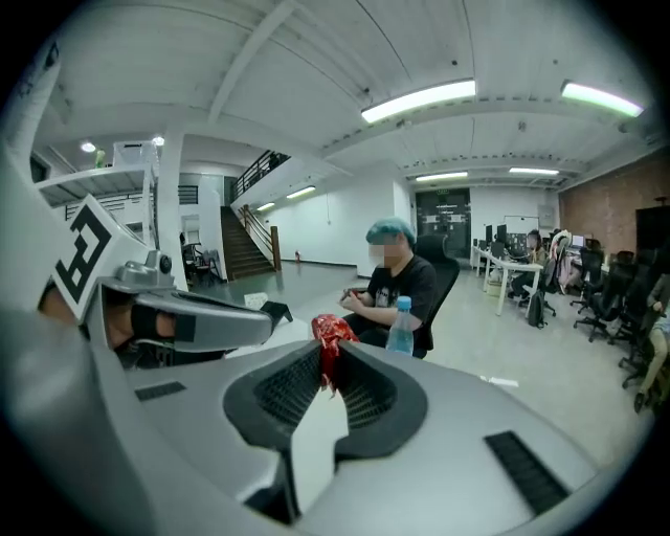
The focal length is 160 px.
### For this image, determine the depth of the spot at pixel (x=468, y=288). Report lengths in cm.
Approx. 289 cm.

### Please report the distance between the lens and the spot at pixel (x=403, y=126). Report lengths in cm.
Approx. 150 cm.

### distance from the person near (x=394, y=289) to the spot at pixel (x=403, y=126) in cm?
Approx. 207 cm.

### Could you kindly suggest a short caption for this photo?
Robot gripper in a bright office

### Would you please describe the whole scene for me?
This is a wide-angle view of a bright indoor workspace with white walls, ceiling lights and a staircase in the background. In the foreground, a grey gripper holds a shiny red item, and a person in a teal head covering and a black T-shirt sits beyond it near a clear bottle with a blue cap. Desks, office chairs and other people can be seen on the right.

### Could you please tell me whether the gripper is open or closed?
Closed on a red item

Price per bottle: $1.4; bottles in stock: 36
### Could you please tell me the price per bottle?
$1.4

